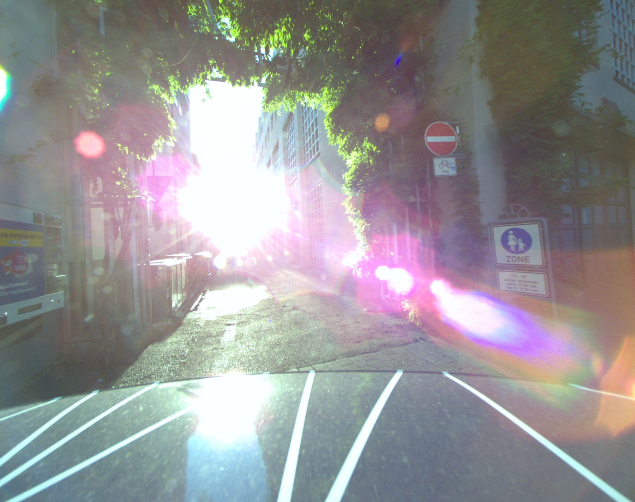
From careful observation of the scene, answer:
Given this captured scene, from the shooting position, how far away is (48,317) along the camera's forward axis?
8.84 feet

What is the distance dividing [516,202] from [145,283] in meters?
6.52

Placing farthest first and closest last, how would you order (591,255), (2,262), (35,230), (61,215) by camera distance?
(591,255) > (61,215) > (35,230) > (2,262)

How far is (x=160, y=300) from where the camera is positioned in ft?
17.3

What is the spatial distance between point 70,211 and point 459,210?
5.84m

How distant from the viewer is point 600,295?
7.04m

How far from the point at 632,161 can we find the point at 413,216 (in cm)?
1062

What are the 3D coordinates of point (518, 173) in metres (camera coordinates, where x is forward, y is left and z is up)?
(4.49, -3.48, 1.33)

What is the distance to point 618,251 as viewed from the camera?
928cm

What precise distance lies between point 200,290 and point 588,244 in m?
13.4

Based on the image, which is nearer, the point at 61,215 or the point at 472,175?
the point at 61,215

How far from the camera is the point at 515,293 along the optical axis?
378 centimetres

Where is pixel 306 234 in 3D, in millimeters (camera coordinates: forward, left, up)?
(15138, 630, 975)

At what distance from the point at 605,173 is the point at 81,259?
47.9ft

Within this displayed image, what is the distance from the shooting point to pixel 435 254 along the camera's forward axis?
514 cm

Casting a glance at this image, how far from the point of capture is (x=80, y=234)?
3497 millimetres

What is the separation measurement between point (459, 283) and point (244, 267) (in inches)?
759

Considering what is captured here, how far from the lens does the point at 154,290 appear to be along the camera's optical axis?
5171mm

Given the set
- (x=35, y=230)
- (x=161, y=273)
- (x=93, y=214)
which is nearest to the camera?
(x=35, y=230)

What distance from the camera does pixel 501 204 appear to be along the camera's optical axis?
459 cm

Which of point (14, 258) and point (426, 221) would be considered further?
point (426, 221)

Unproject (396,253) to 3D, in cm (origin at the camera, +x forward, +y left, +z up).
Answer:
(495, -150, -3)

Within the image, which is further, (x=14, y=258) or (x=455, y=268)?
(x=455, y=268)
